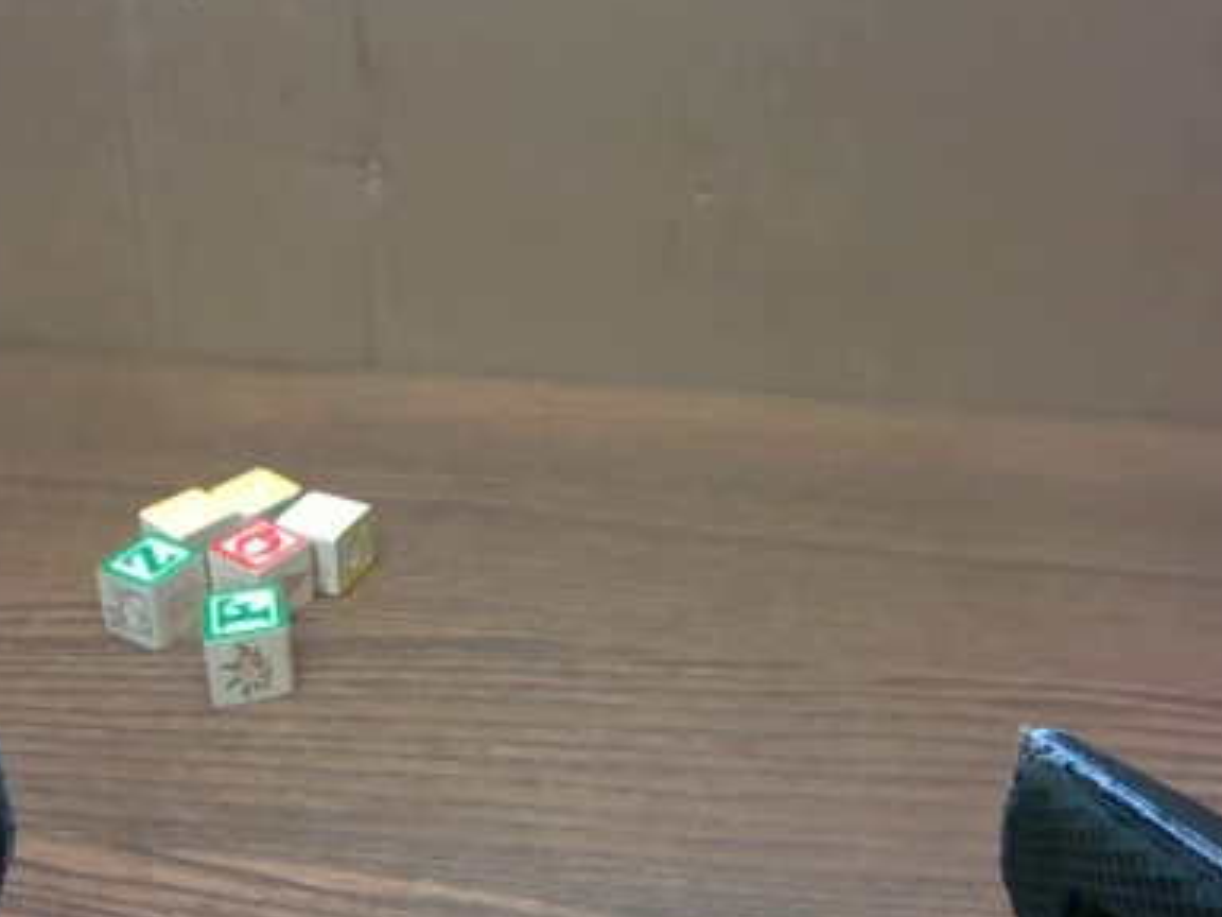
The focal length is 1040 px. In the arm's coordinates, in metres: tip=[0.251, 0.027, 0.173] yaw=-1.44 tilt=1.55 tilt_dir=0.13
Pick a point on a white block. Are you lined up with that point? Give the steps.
White block: pixel (151, 574)
Where the gripper would land if lowered straight down: below the image
Error right in the image ≈ -0.136 m
Error up in the image ≈ 0.257 m
Image right, in the arm's axes = (cos(yaw), sin(yaw)) = (cos(-1.44), sin(-1.44)) = (0.130, -0.991)
Image up, in the arm's axes = (-sin(yaw), cos(yaw)) = (0.991, 0.130)
Move = error right × image right + error up × image up = -0.136 × (0.130, -0.991) + 0.257 × (0.991, 0.130) = (0.237, 0.168) m
New position = tip + move = (0.251, 0.027) + (0.237, 0.168) = (0.488, 0.195) m
Length of the move = √(0.237² + 0.168²) = 0.291 m
Lined up (within 0.02 m)? 0.291 ≥ 0.02, so no
